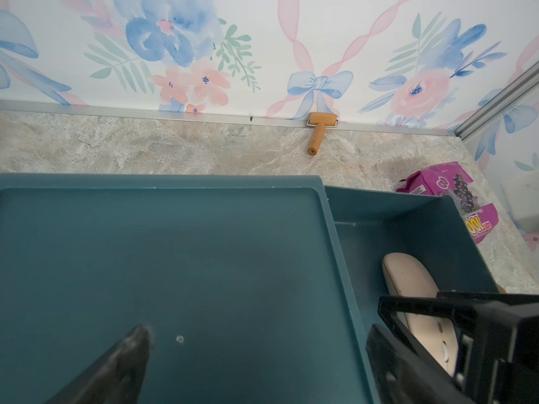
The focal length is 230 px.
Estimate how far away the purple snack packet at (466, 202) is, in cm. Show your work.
Actual span ≈ 17.9 cm
Endpoints: (418, 171), (497, 222)
Span in the image = √((497 - 418)² + (222 - 171)²) = 94 px
Distance = focal length × actual span / span in the image = 230 × 17.9 / 94 = 43.8 cm
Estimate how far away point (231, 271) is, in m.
0.13
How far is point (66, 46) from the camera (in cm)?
35.6
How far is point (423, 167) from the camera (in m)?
0.55
